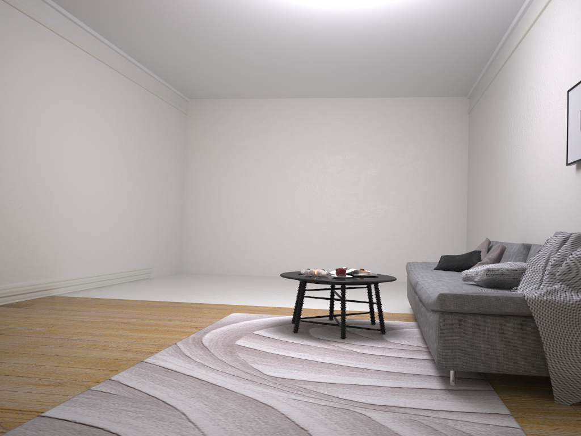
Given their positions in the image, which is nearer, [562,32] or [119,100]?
[562,32]

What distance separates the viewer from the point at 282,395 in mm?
2368

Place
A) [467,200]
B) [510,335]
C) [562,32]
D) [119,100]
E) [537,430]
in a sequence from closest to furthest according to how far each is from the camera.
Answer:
[537,430], [510,335], [562,32], [119,100], [467,200]

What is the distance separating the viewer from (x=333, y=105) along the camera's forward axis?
897 cm

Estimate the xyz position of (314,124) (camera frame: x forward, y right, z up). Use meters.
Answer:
(9.01, 0.06, 1.69)

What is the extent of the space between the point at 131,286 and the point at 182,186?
9.25ft

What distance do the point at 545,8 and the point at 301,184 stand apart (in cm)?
513

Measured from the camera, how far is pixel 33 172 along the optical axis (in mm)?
5273

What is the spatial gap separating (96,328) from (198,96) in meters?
6.12

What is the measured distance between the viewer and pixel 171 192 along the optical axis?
872 centimetres

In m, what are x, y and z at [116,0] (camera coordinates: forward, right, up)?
(5.38, -2.08, 2.33)

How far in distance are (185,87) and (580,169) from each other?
6.63 m

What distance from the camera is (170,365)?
9.31 feet

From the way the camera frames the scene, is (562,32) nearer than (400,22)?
Yes

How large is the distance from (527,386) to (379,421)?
3.43 feet

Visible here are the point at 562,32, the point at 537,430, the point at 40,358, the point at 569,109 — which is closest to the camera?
the point at 537,430

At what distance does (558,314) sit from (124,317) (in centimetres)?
344

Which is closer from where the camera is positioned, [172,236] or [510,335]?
[510,335]

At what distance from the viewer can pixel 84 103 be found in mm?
6130

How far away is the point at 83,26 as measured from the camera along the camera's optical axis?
6009mm

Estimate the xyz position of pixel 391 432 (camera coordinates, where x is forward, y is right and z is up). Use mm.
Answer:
(1961, 317, -833)

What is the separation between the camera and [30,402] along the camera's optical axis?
221cm

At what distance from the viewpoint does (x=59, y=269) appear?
573cm
